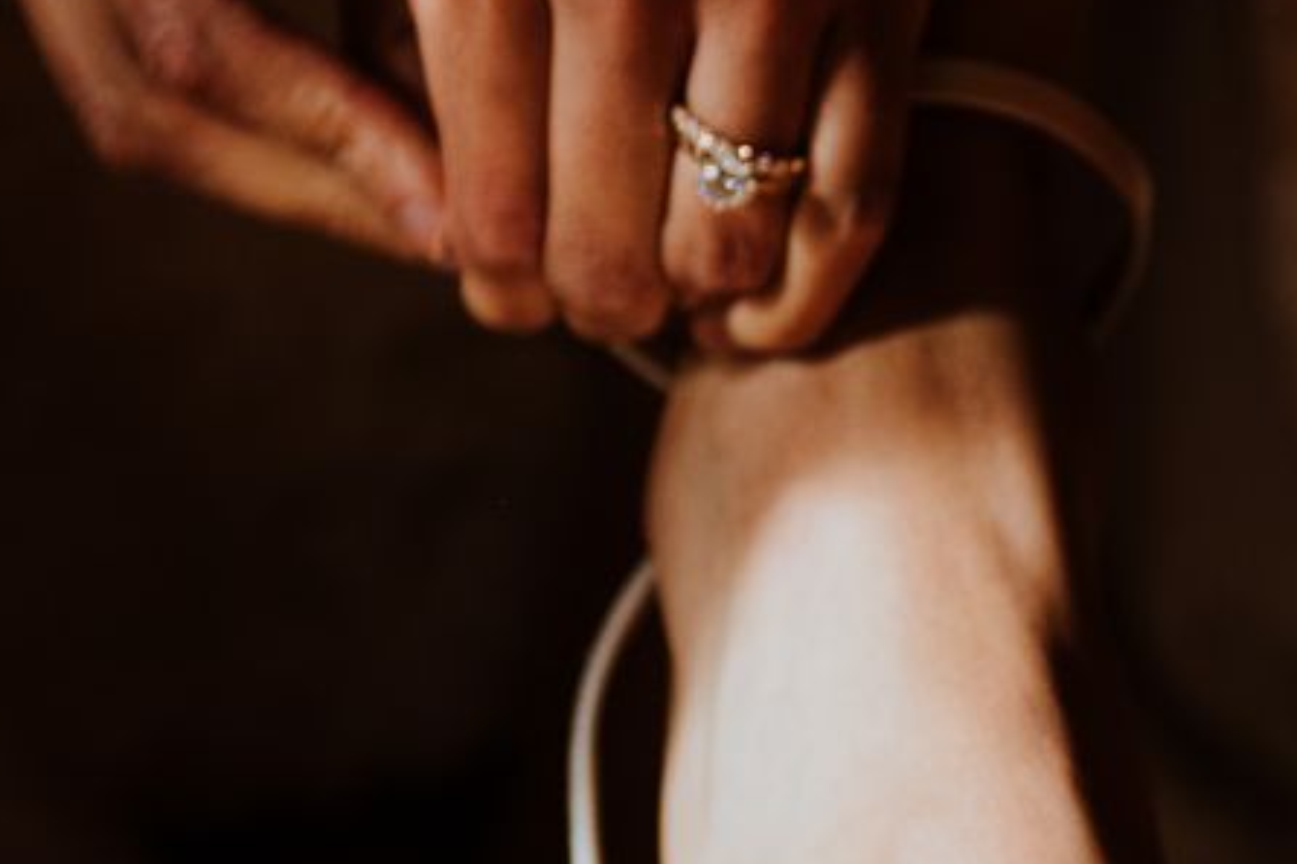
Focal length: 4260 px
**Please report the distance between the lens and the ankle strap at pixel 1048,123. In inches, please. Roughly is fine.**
Close to 22 in.

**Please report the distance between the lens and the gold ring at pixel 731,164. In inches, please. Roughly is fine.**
Close to 20 in.

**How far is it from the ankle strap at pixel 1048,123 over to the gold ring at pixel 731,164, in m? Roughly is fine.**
0.06 m

